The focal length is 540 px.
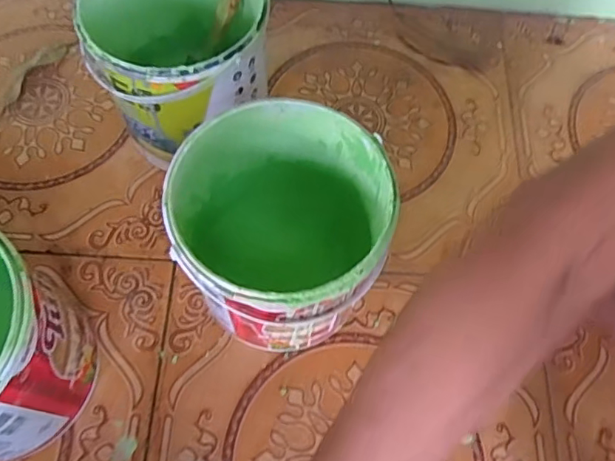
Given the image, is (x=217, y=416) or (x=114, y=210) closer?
(x=217, y=416)

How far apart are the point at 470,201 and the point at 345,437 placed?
439 mm

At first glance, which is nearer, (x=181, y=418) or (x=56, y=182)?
(x=181, y=418)

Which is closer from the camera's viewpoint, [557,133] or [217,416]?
[217,416]

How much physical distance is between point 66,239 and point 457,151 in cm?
47.0

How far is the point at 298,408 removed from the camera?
1.758 feet

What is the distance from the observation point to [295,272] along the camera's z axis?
23.14 inches

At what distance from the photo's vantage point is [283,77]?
27.53 inches

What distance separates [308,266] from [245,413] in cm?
16.6

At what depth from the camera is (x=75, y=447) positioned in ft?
1.685

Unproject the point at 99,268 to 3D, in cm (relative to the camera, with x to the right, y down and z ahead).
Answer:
(-22.7, 4.2, 58.6)

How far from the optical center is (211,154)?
1.544 feet

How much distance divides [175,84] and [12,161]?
0.283 m

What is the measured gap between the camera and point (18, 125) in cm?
65.9

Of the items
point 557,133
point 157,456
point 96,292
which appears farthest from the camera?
point 557,133

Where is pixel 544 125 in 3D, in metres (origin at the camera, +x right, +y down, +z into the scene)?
(0.303, -0.135, 0.686)

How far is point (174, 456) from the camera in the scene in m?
0.512

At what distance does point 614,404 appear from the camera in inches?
21.66

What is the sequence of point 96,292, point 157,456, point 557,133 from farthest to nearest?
point 557,133, point 96,292, point 157,456

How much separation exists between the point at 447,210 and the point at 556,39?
326mm

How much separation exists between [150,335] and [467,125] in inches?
17.90

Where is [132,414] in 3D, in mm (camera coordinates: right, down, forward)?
(-171, 181, 525)

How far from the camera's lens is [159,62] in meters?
0.666
